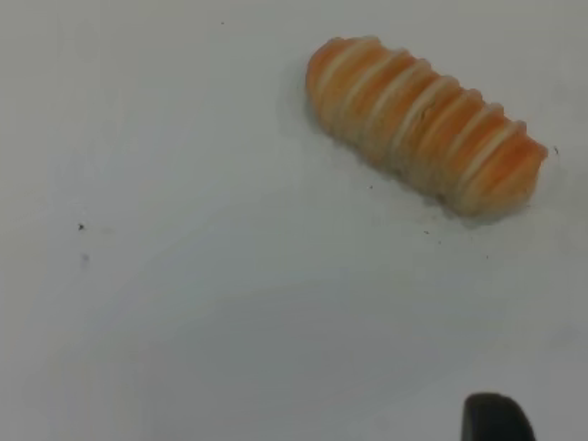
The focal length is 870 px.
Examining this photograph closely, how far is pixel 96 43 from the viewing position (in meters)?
0.563

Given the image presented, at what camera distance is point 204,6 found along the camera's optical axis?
0.572m

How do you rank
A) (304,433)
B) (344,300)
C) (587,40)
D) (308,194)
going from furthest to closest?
(587,40) > (308,194) > (344,300) > (304,433)

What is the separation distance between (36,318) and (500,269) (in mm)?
249

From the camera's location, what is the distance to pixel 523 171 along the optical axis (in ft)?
1.485

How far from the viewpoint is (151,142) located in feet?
1.718

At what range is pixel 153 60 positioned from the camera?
1.815 feet

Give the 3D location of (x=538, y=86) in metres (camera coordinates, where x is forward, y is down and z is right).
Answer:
(0.522, -0.080, 0.146)

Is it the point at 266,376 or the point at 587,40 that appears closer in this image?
the point at 266,376

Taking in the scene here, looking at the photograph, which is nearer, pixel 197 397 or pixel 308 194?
pixel 197 397

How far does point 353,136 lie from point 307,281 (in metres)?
0.088

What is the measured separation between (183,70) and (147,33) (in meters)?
0.039

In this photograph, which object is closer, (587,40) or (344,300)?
(344,300)

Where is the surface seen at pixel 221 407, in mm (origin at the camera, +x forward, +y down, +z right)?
(440, 95, -36)

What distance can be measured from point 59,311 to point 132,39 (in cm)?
18.8

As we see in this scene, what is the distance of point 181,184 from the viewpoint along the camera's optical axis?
0.507 metres

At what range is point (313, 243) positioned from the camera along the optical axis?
482 mm

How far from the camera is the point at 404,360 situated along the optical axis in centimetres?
44.4

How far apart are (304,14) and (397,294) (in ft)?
0.666

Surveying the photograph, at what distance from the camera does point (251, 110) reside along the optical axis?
529mm

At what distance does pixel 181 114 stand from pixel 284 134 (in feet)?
0.210

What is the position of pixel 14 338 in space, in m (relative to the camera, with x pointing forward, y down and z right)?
(0.468, 0.063, -0.147)

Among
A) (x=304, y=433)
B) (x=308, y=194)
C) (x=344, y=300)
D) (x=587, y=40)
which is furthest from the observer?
(x=587, y=40)
